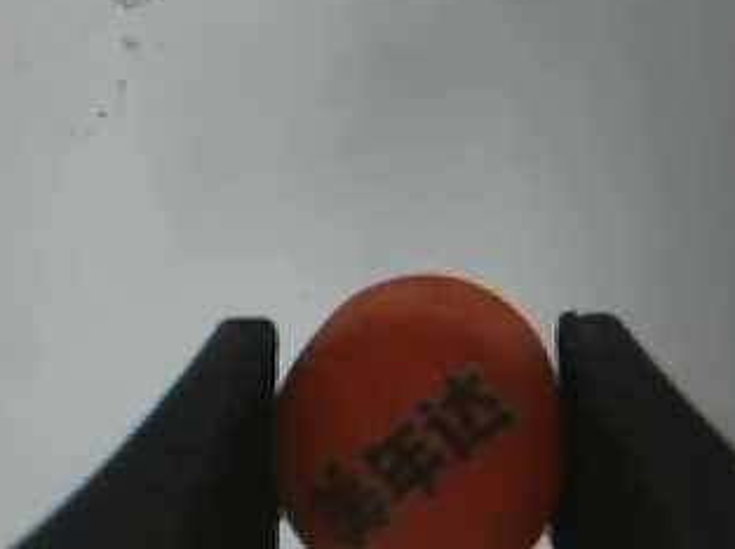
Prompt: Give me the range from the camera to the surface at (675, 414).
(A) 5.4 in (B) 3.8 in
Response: (B)

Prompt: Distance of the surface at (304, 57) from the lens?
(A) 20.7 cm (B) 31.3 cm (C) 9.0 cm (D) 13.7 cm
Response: (A)

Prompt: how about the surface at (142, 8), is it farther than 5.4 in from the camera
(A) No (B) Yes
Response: (B)

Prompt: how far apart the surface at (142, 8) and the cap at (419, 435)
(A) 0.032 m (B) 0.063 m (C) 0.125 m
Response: (C)

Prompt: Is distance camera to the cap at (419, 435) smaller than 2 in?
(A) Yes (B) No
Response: (B)

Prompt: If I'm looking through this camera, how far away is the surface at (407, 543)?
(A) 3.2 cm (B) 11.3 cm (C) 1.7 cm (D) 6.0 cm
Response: (B)

